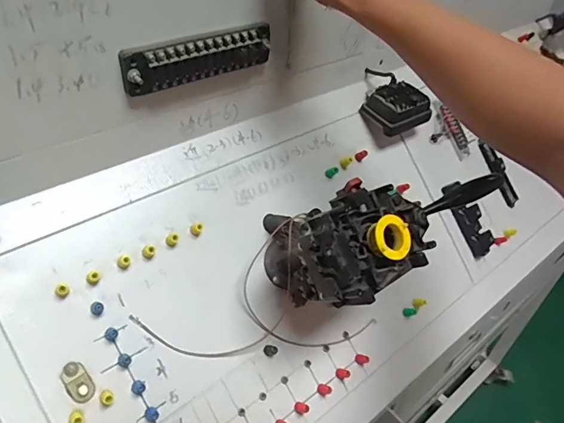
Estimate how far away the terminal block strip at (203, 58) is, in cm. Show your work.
Edges: (121, 75), (269, 44)
Physical size ≈ 17.7 cm
Size in pixels = √((269 - 121)² + (75 - 44)²) = 151 px
Focal length ≈ 440 px
Depth = focal length · physical size / size in pixels = 440 · 17.7 / 151 = 51.6 cm
